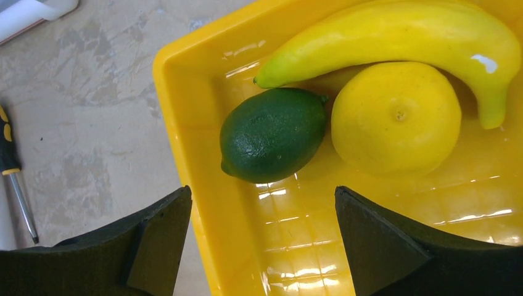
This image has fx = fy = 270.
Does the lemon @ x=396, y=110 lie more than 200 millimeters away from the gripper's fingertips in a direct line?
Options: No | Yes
No
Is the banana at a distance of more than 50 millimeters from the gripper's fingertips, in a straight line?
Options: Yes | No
Yes
